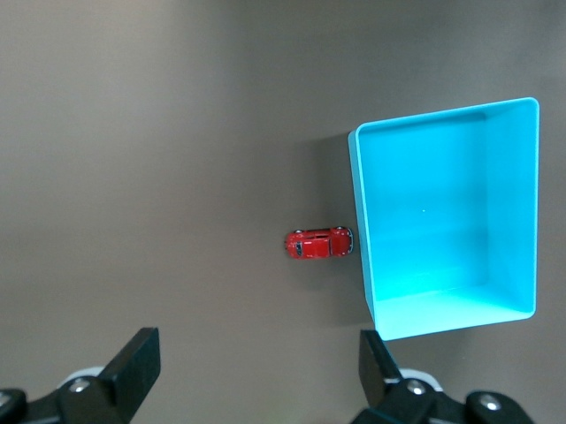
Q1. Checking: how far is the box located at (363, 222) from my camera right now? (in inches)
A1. 20 in.

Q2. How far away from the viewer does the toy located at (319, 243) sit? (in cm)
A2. 54 cm.

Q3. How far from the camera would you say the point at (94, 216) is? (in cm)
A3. 55 cm.

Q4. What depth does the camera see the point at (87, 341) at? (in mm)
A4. 594 mm.

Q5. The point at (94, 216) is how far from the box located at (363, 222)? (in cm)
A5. 42 cm.

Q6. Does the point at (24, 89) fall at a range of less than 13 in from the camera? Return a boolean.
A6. False

